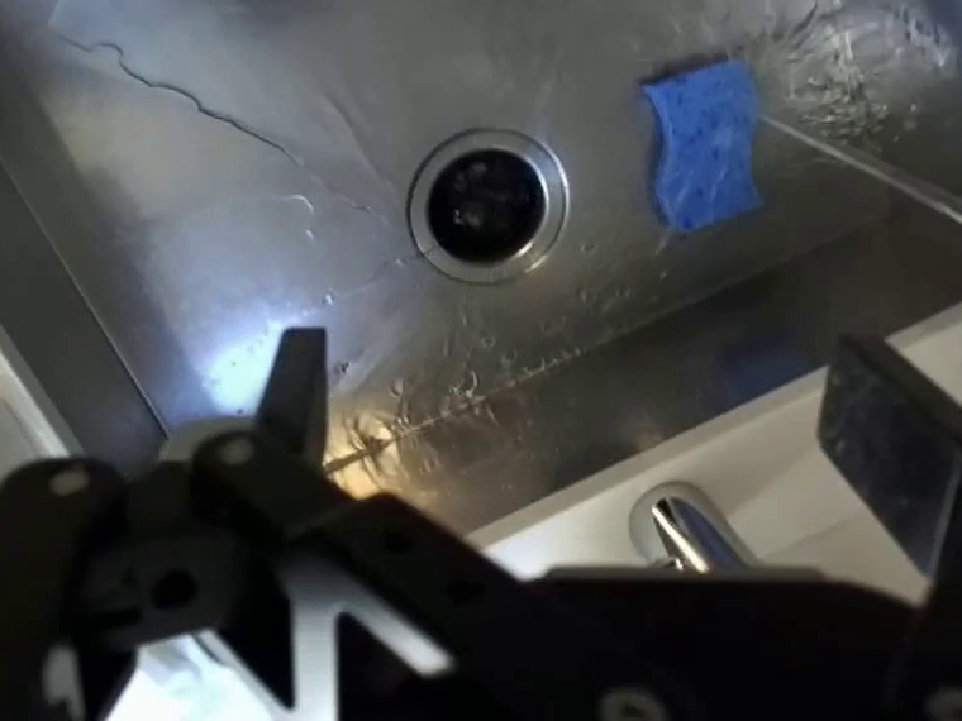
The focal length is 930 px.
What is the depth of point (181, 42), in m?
0.60
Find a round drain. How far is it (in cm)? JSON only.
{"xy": [490, 185], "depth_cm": 66.6}
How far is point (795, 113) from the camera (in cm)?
67.5
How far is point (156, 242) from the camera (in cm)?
64.0
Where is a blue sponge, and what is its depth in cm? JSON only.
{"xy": [704, 99], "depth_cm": 64.4}
